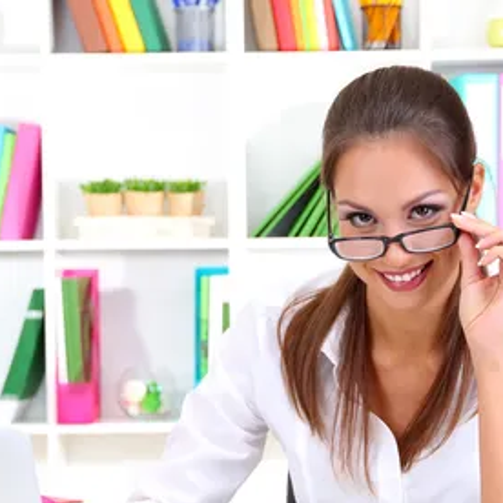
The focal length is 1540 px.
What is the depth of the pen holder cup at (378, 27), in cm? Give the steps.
Opposite edges: (380, 0), (380, 49)
Real size ~ 10.8 cm
Size in pixels = 49 - 0 = 49 px
Distance from the camera = focal length * real size / size in pixels = 1540 * 10.8 / 49 = 339.4 cm
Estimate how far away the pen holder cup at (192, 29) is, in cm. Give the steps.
Opposite edges: (195, 0), (195, 52)
Real size ~ 11.5 cm
Size in pixels = 52 - 0 = 52 px
Distance from the camera = focal length * real size / size in pixels = 1540 * 11.5 / 52 = 340.6 cm
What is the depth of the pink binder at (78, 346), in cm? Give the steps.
Opposite edges: (79, 268), (78, 424)
Real size ~ 34.6 cm
Size in pixels = sqrt((79 - 78)**2 + (424 - 268)**2) = 156 px
Distance from the camera = focal length * real size / size in pixels = 1540 * 34.6 / 156 = 341.6 cm
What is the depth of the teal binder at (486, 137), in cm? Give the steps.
Opposite edges: (474, 72), (484, 220)
Real size ~ 31.9 cm
Size in pixels = sqrt((484 - 474)**2 + (220 - 72)**2) = 148 px
Distance from the camera = focal length * real size / size in pixels = 1540 * 31.9 / 148 = 331.9 cm
